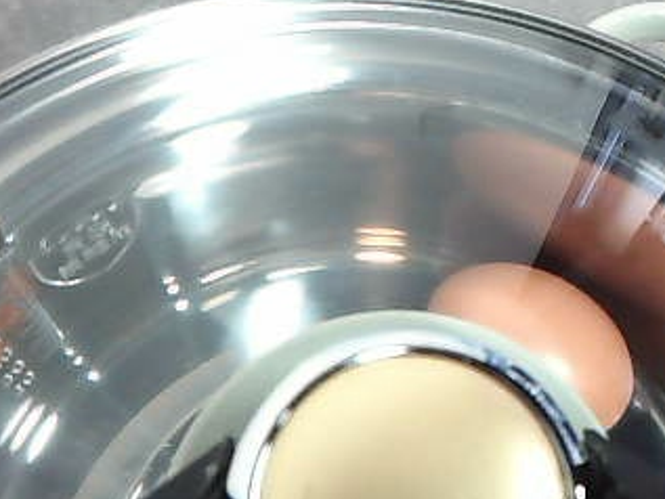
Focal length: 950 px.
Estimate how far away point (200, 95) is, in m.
0.209
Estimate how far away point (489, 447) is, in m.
0.119
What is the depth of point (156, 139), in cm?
20.9
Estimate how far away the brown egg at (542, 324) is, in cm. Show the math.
Actual size ≈ 5.4 cm
Edges: (464, 270), (632, 385)
Size in pixels = √((632 - 464)² + (385 - 270)²) = 204 px
Distance = focal length × actual size / size in pixels = 950 × 5.4 / 204 = 25.1 cm
